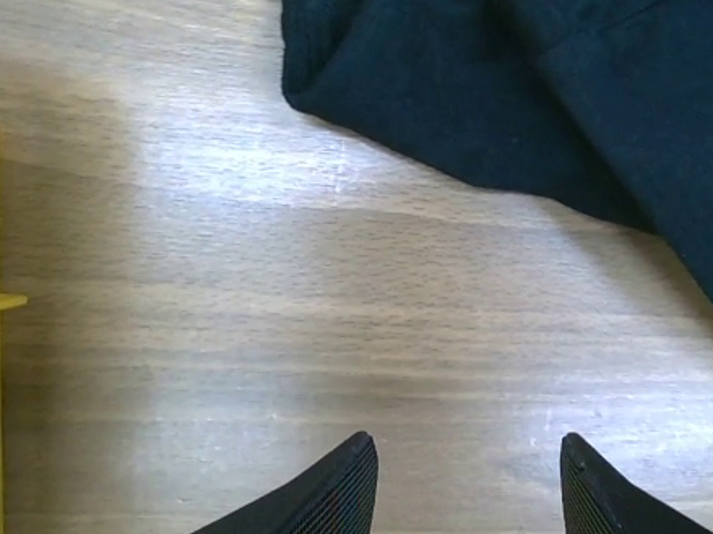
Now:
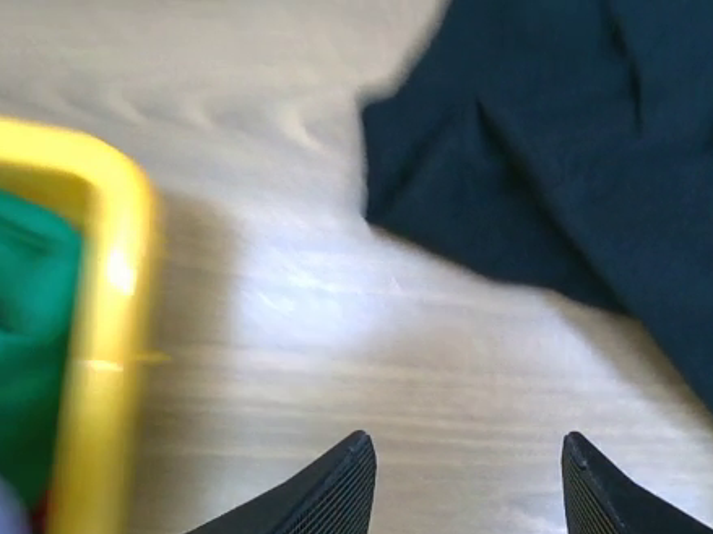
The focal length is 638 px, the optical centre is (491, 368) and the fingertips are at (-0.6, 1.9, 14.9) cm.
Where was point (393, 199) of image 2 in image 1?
[323, 64]
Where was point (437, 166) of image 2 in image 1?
[385, 15]
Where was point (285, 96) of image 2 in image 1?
out of view
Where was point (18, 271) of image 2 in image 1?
out of view
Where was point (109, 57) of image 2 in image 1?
out of view
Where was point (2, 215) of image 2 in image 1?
out of view
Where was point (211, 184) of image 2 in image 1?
[70, 51]
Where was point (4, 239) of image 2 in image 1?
out of view
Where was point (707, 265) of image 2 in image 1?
out of view
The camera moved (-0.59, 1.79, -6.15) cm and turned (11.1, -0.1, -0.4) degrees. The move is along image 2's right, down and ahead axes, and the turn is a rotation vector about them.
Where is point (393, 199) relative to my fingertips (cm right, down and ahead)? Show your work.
Same point in image 1: (323, 64)
Lens distortion: small
Without the rotation = (323, 64) rotated by (-11.1, 0.1, 0.4) degrees = (337, 204)
Disparity in x = 337 − 393 = -56 px
Pixels from centre = 337 − 491 = -154 px
Depth = (focal length × move right − pixels from centre × move ahead) / disparity = (638 × (-0.59) − (-154) × (-6.15)) / (-56) = (-376.42 − 947.1) / (-56) = -1323.52 / (-56) = 23.6 cm
Right of the camera = (x − centre x) × depth / focal length = (393 − 491) × 23.6 / 638 = -3.6 cm
Down from the camera = (y − centre y) × depth / focal length = (199 − 368) × 23.6 / 638 = -6.3 cm
From the fingertips = (right, down, depth) − fingertips = (-3.6, -6.3, 23.6) − (-0.6, 1.9, 14.9) = (-3.0, -8.2, 8.7) cm
Would the fingertips close on that exact spot? no
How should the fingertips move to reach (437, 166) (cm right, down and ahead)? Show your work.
Same point in image 1: (385, 15)
Lens distortion: small
Without the rotation = (385, 15) rotated by (-11.1, 0.1, 0.4) degrees = (397, 162)
Disparity in x = 397 − 437 = -40 px
Pixels from centre = 397 − 491 = -94 px
Depth = (focal length × move right − pixels from centre × move ahead) / disparity = (638 × (-0.59) − (-94) × (-6.15)) / (-40) = (-376.42 − 578.1) / (-40) = -954.52 / (-40) = 23.9 cm
Right of the camera = (x − centre x) × depth / focal length = (437 − 491) × 23.9 / 638 = -2.0 cm
Down from the camera = (y − centre y) × depth / focal length = (166 − 368) × 23.9 / 638 = -7.6 cm
From the fingertips = (right, down, depth) − fingertips = (-2.0, -7.6, 23.9) − (-0.6, 1.9, 14.9) = (-1.4, -9.5, 9.0) cm
Would the fingertips close on that exact spot? no
